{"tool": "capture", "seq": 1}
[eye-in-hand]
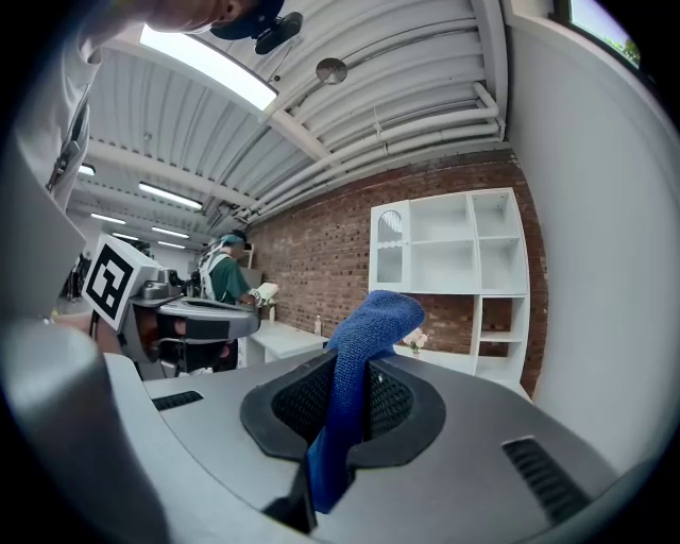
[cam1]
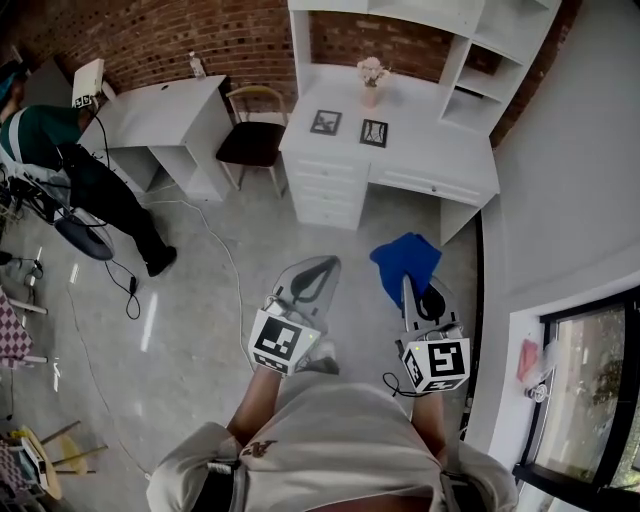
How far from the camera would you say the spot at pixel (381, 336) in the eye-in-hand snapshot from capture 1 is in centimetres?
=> 9.7 cm
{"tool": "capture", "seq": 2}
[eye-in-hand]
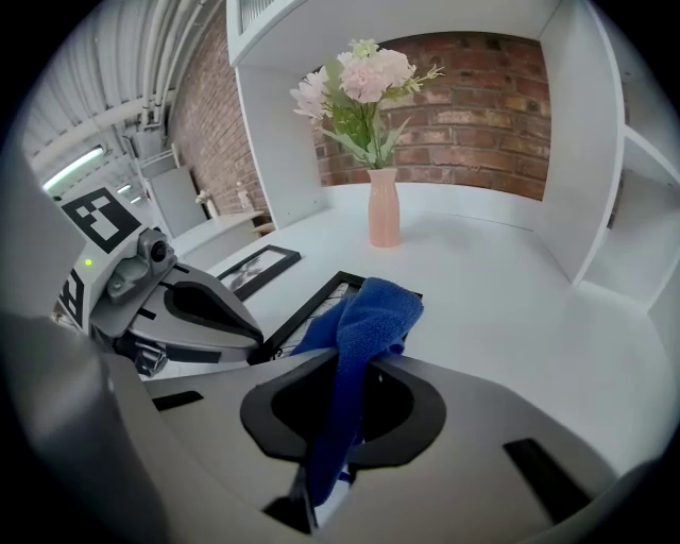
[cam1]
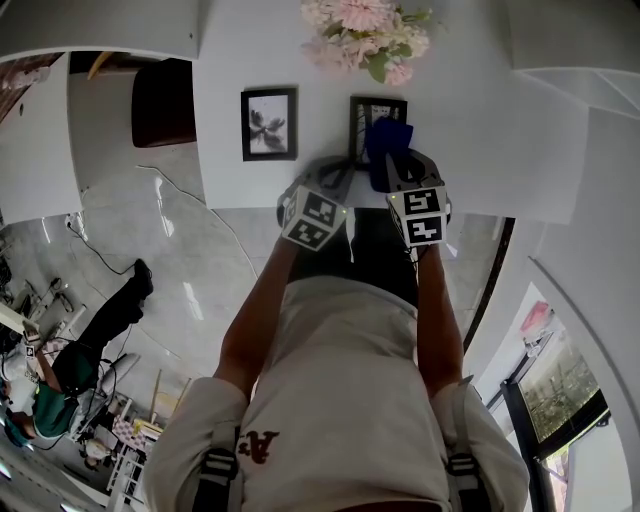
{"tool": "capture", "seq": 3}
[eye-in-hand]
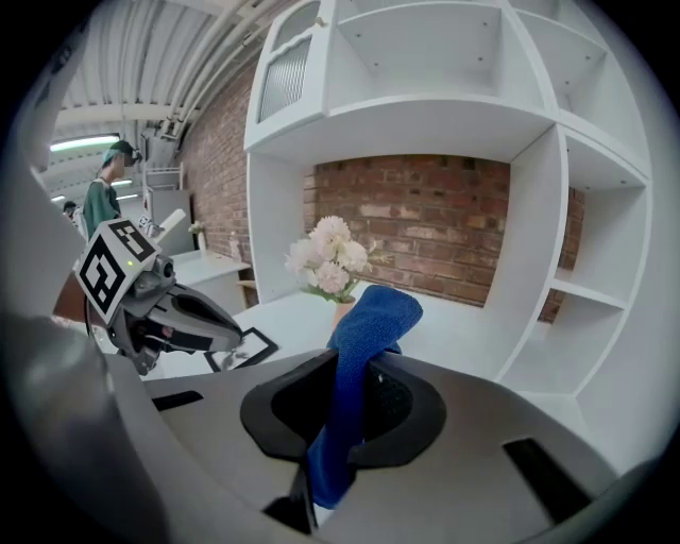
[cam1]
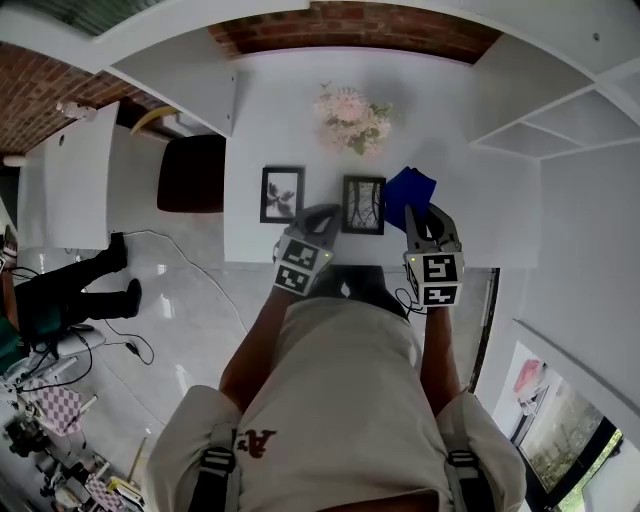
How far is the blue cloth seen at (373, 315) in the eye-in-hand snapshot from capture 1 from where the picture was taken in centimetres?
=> 10.5 cm
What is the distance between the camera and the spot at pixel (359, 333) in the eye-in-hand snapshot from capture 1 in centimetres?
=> 9.5 cm
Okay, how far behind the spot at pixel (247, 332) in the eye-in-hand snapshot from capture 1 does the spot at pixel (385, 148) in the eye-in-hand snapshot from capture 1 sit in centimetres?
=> 107.7 cm
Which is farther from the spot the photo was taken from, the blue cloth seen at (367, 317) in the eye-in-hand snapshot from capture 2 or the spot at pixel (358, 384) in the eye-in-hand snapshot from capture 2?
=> the blue cloth seen at (367, 317) in the eye-in-hand snapshot from capture 2
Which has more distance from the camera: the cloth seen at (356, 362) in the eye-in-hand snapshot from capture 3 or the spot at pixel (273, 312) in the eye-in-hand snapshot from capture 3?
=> the spot at pixel (273, 312) in the eye-in-hand snapshot from capture 3
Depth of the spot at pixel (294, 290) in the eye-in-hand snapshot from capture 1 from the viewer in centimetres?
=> 206.3 cm
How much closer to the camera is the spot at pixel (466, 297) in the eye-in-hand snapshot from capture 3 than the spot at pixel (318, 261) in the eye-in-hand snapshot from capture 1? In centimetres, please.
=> 141.2 cm
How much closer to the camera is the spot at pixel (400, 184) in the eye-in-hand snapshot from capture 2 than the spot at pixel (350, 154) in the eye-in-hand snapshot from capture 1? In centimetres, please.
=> 99.4 cm
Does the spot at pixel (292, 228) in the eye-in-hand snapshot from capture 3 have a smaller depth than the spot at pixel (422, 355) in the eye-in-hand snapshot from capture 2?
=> no
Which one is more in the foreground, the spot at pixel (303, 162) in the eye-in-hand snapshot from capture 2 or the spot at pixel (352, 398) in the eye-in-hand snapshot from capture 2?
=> the spot at pixel (352, 398) in the eye-in-hand snapshot from capture 2
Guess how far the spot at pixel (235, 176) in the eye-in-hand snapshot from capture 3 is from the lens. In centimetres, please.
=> 92.6 cm
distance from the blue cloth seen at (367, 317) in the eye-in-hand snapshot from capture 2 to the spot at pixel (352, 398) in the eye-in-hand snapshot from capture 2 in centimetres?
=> 5.1 cm
